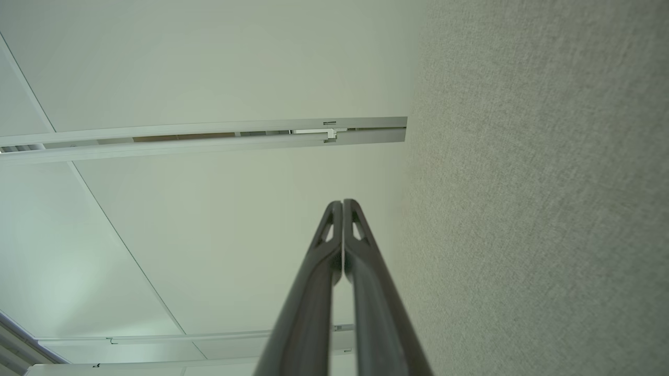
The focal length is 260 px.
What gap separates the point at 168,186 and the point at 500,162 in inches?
34.22

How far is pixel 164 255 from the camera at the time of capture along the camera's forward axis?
928 millimetres

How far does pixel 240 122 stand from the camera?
708 mm

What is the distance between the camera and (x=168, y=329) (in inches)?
45.64

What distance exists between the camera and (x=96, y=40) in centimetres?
58.2

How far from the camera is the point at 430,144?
0.997ft

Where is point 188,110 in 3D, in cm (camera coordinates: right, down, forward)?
(-39.3, -20.4, 68.5)

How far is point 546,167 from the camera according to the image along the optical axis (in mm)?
148

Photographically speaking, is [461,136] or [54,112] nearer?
[461,136]

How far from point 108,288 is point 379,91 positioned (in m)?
1.24

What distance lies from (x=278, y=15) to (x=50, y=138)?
695 millimetres

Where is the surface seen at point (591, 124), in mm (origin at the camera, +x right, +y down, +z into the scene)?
(126, -30, 122)

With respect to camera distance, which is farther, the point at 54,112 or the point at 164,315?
the point at 164,315

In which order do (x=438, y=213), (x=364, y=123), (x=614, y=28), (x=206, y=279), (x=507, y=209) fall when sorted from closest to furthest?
1. (x=614, y=28)
2. (x=507, y=209)
3. (x=438, y=213)
4. (x=364, y=123)
5. (x=206, y=279)

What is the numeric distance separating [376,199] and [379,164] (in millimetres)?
129

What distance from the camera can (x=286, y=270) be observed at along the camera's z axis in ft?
3.37

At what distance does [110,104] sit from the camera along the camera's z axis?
666mm

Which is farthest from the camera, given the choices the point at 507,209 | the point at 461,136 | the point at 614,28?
the point at 461,136

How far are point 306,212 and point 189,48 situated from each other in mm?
561

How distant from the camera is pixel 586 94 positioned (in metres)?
0.12

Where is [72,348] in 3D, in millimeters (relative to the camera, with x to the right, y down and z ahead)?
(-1312, 809, 1203)

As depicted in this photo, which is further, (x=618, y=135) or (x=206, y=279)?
(x=206, y=279)

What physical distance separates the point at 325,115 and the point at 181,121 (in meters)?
0.40
